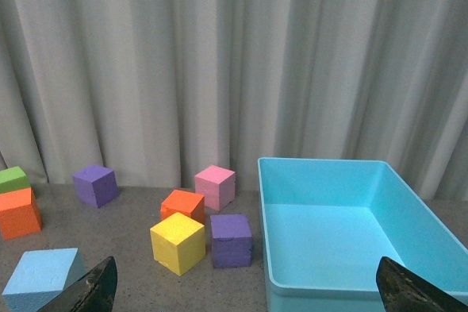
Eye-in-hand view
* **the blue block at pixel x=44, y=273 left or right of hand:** Left.
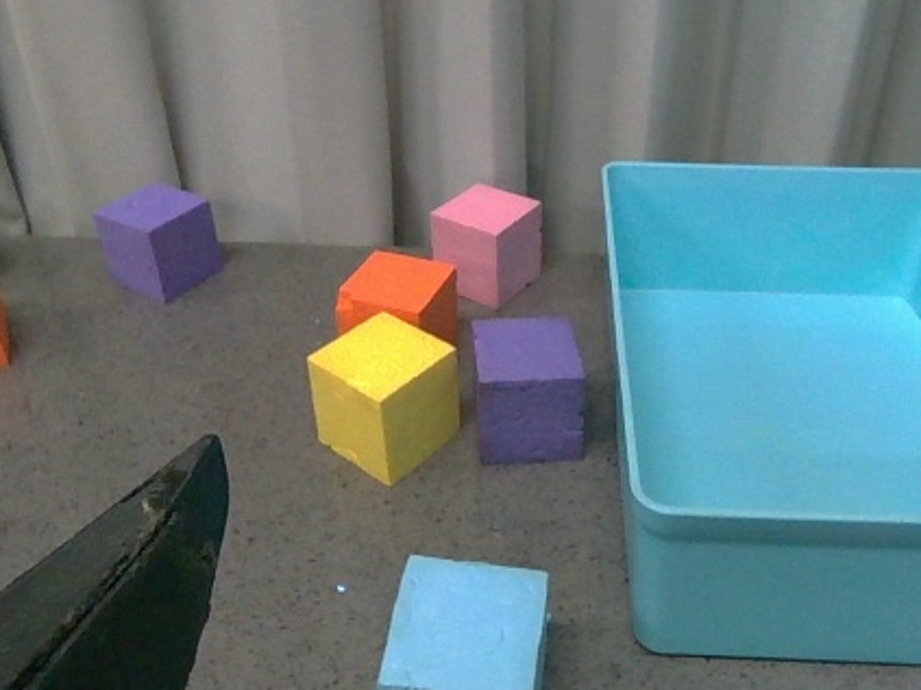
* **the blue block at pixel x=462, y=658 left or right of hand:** Left.
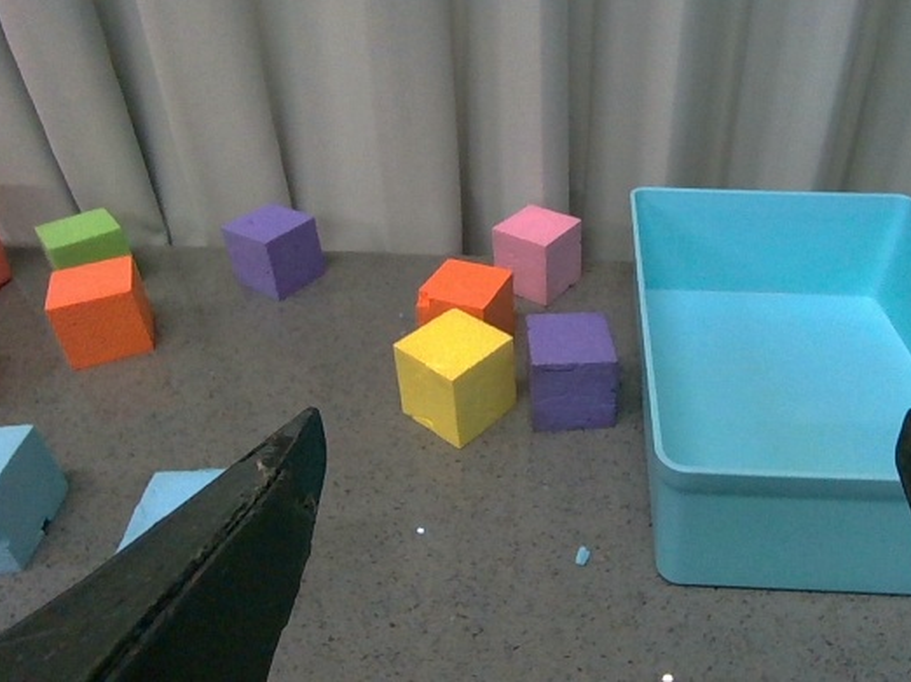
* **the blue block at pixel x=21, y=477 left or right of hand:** Left.
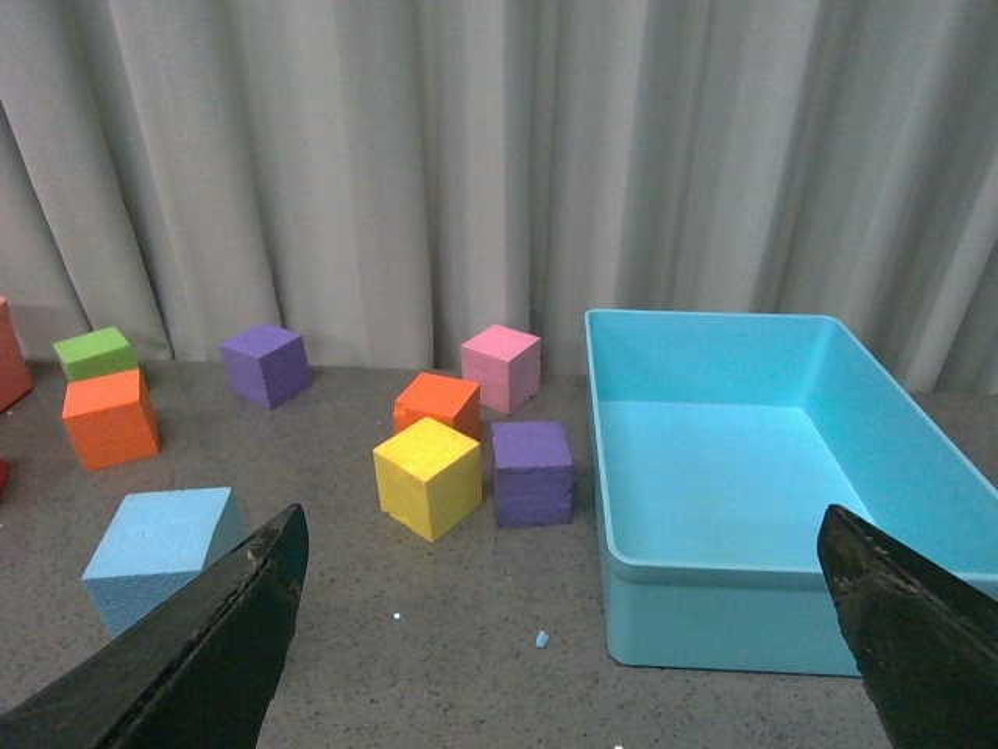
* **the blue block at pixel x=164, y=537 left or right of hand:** Left.
